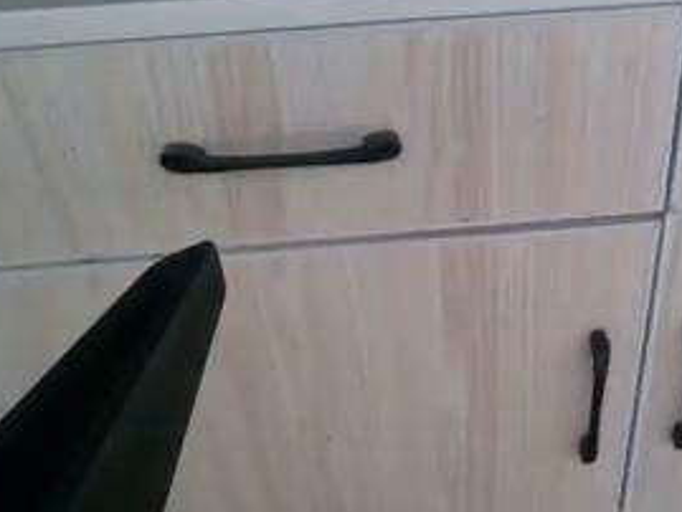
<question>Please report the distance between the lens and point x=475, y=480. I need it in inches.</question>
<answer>approx. 25.8 inches</answer>
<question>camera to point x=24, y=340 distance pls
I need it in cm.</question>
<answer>approx. 55.7 centimetres</answer>
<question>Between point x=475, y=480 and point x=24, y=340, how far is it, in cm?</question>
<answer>approx. 34.3 centimetres</answer>
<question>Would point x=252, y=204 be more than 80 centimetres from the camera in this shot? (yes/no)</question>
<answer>no</answer>
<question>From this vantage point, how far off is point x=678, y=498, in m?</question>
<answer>approx. 0.688 metres</answer>
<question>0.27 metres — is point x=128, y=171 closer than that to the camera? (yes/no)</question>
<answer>no</answer>
